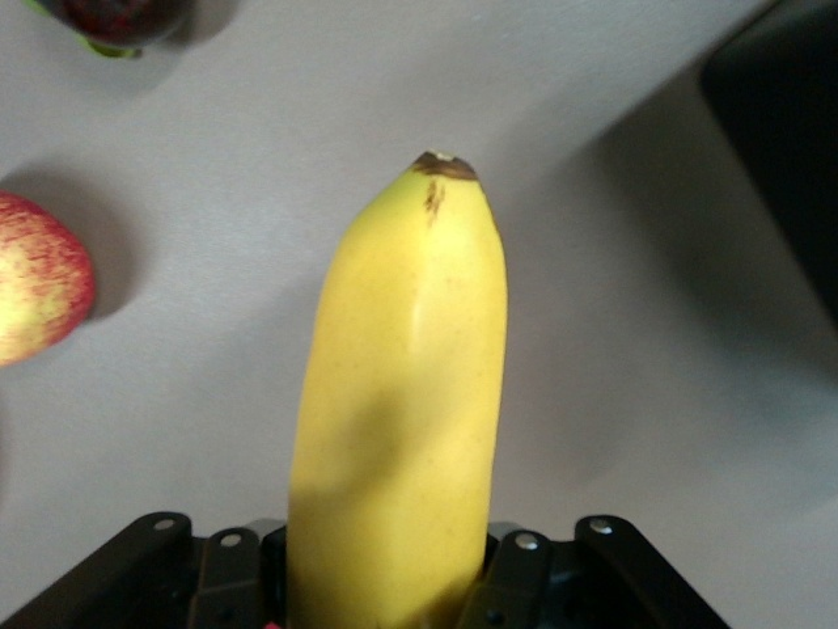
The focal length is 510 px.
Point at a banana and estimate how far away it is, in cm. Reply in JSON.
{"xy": [394, 442], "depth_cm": 9.9}
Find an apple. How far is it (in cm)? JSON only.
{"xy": [47, 287], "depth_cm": 19.6}
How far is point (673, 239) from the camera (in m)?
0.245
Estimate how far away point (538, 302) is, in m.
0.253
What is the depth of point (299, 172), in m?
0.231
